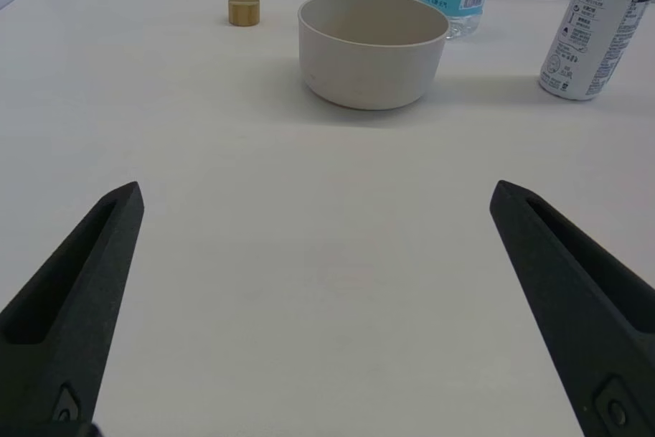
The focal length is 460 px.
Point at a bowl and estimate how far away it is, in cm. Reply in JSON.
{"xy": [367, 75], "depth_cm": 32.3}
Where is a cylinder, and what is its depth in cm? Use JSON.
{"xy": [244, 11], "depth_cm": 46.3}
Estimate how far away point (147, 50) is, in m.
0.43
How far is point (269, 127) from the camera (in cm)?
33.8
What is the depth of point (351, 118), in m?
0.35
